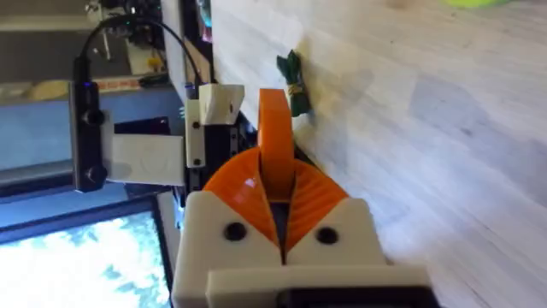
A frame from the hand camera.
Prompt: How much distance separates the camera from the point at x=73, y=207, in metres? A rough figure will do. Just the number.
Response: 3.1

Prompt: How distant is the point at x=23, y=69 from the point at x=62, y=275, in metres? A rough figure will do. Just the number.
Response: 3.4

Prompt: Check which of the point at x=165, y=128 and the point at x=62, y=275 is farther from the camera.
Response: point at x=62, y=275

